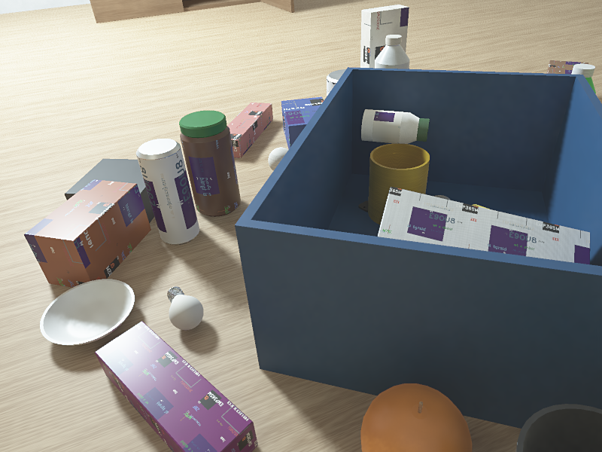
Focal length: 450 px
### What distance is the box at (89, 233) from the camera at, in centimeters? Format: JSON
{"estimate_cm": 51.2}

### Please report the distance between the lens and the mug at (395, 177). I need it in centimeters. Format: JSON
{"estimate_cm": 55.0}

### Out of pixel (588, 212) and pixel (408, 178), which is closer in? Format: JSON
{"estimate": "pixel (588, 212)"}

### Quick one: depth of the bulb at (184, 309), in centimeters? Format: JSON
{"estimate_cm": 45.5}

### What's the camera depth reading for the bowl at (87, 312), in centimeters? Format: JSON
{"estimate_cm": 50.0}

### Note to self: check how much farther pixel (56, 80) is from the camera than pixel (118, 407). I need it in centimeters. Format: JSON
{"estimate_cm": 86.5}

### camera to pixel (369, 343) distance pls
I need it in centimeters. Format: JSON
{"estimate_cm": 36.2}

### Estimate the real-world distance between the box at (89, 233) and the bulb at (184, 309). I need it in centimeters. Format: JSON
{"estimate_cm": 15.7}

